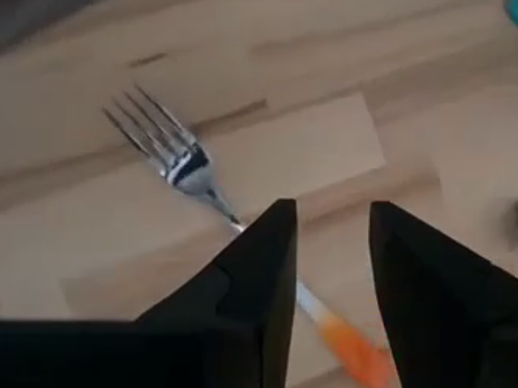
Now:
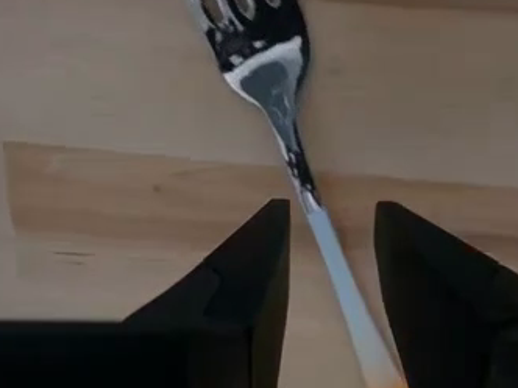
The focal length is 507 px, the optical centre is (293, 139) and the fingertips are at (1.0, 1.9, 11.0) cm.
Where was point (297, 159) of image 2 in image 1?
[231, 217]
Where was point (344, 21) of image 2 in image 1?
[223, 144]
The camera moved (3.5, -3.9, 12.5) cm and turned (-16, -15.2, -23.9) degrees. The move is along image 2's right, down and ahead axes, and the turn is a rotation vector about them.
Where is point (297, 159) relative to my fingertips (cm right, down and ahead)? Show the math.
In image 1: (231, 217)
Lens distortion: small
Without the rotation = (231, 217) rotated by (16, 15.2, 23.9) degrees = (366, 74)
Disparity in y = 74 - 159 = -85 px
Pixels from centre = 74 - 139 = -65 px
Depth = (focal length × move down - pixels from centre × move ahead) / disparity = (507 × (-3.9) - (-65) × 12.5) / (-85) = (-1977.3 - (-812.5)) / (-85) = -1164.8 / (-85) = 13.7 cm
Right of the camera = (x - centre x) × depth / focal length = (297 - 293) × 13.7 / 507 = 0.1 cm
Down from the camera = (y - centre y) × depth / focal length = (159 - 139) × 13.7 / 507 = 0.5 cm
Offset = (right, down, depth) - fingertips = (0.1, 0.5, 13.7) - (1.0, 1.9, 11.0) = (-0.9, -1.4, 2.7) cm
If I closed now, would that point be between the fingertips? no
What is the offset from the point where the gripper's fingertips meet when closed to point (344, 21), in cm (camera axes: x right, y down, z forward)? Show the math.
In image 1: (223, 144)
Lens distortion: small
Without the rotation = (223, 144) rotated by (16, 15.2, 23.9) degrees = (390, 1)
Disparity in x = 390 - 344 = 46 px
Pixels from centre = 390 - 293 = 97 px
Depth = (focal length × move right - pixels from centre × move ahead) / disparity = (507 × 3.5 - 97 × 12.5) / 46 = (1774.5 - 1212.5) / 46 = 562 / 46 = 12.2 cm
Right of the camera = (x - centre x) × depth / focal length = (344 - 293) × 12.2 / 507 = 1.2 cm
Down from the camera = (y - centre y) × depth / focal length = (21 - 139) × 12.2 / 507 = -2.8 cm
Offset = (right, down, depth) - fingertips = (1.2, -2.8, 12.2) - (1.0, 1.9, 11.0) = (0.2, -4.7, 1.2) cm
If I closed now, would that point be between the fingertips? no
